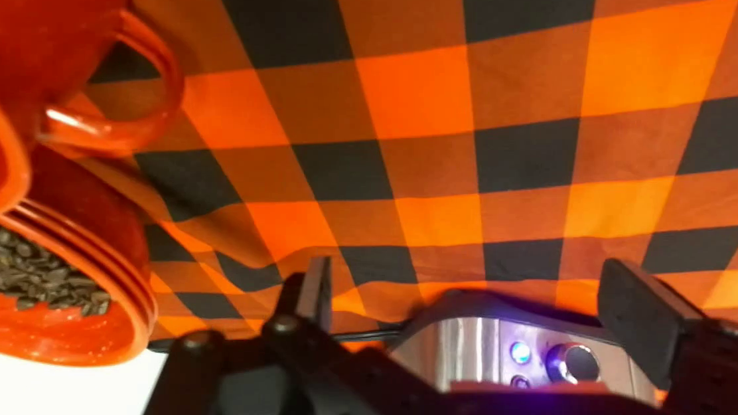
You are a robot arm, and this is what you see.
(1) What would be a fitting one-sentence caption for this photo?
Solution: A gripper reaches over a checked cloth beside orange crockery and a silvery device with a glowing light.
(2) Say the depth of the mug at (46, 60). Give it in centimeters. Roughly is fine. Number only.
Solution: 14
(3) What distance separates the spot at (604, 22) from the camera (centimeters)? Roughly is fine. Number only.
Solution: 16
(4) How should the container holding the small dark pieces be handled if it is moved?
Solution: Keep it upright to avoid spilling
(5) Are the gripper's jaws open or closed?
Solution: Open
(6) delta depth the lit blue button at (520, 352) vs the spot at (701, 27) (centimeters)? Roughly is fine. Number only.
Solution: 11
